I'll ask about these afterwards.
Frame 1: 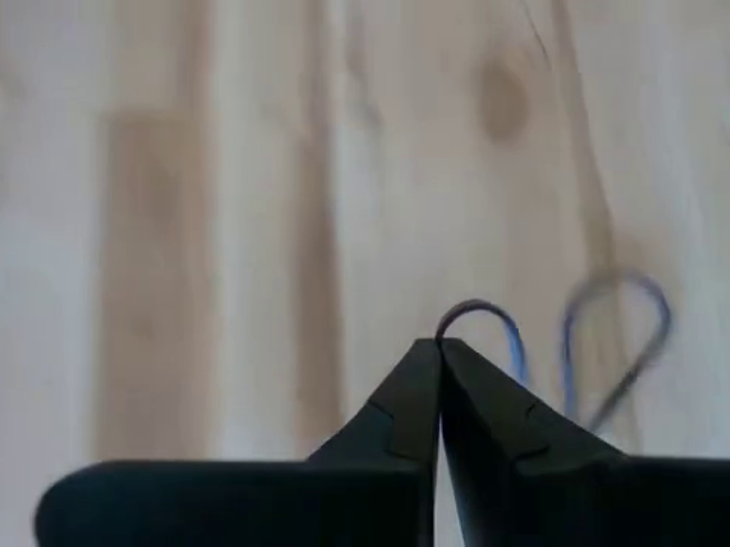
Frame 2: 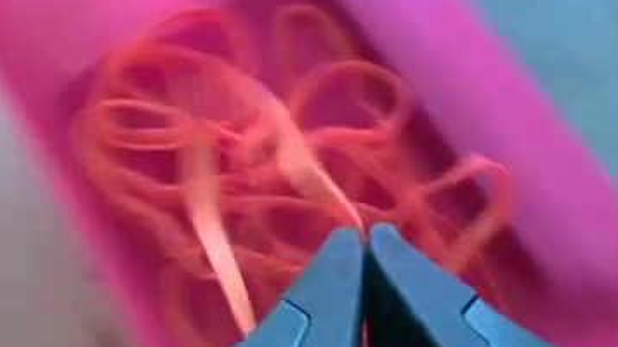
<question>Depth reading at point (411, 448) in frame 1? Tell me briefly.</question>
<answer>Around 6.0 cm.</answer>
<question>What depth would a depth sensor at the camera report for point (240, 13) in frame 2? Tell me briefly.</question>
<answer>22.0 cm, roughly.</answer>
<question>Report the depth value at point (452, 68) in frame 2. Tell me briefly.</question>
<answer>18.5 cm.</answer>
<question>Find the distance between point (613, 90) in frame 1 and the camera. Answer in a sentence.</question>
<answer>It's about 17.7 cm away.</answer>
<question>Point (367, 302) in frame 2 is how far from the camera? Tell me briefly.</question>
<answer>Close to 8.7 cm.</answer>
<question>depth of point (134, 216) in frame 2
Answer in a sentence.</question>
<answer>I'd estimate 18.4 cm.</answer>
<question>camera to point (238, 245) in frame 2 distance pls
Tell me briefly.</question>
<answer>About 18.2 cm.</answer>
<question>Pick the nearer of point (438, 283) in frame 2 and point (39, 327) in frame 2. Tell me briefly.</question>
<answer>Should be point (438, 283) in frame 2.</answer>
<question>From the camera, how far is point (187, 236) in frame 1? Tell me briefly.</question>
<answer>Somewhere near 17.9 cm.</answer>
